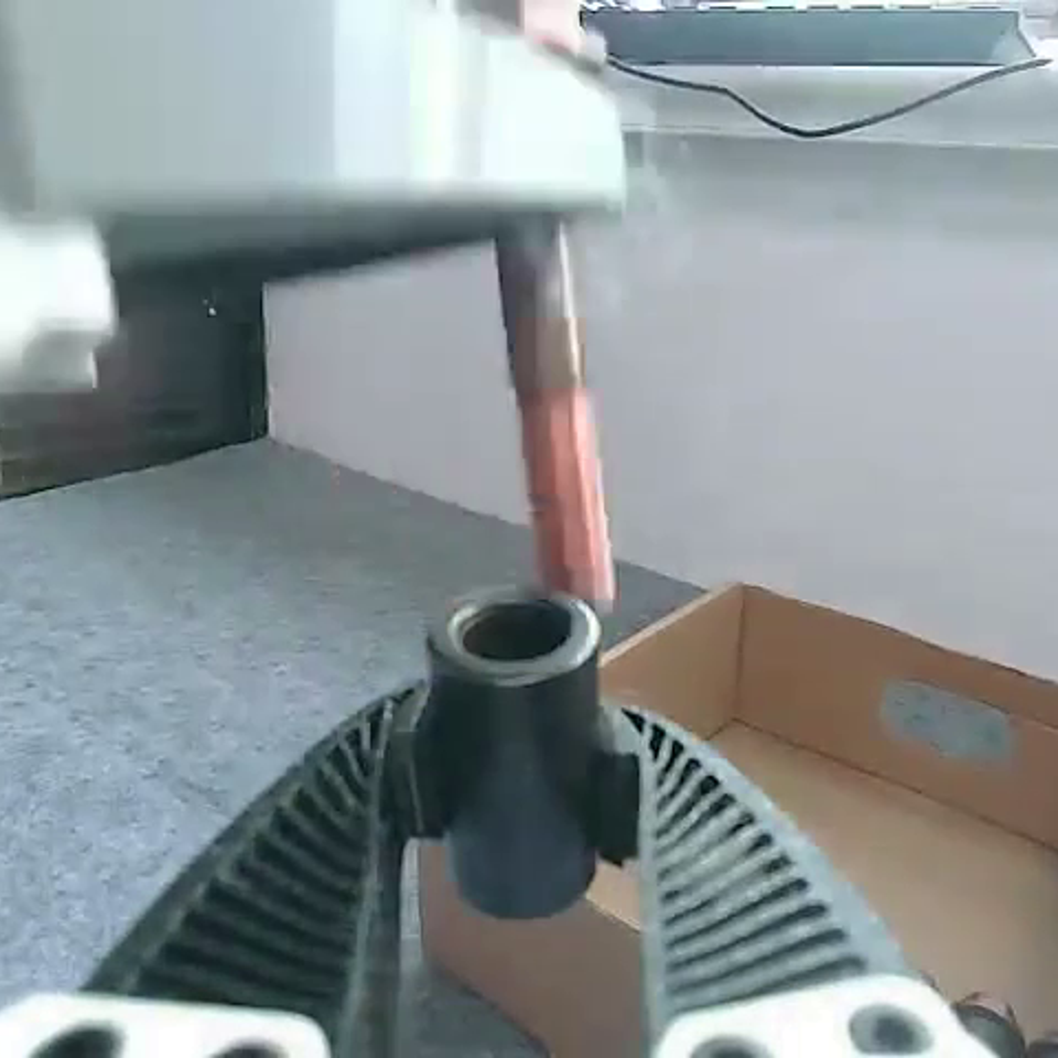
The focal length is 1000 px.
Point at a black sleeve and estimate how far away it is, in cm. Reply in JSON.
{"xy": [514, 752], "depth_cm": 10.6}
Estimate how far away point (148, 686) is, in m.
0.44
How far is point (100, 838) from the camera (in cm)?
34.1
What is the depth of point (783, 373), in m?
0.50
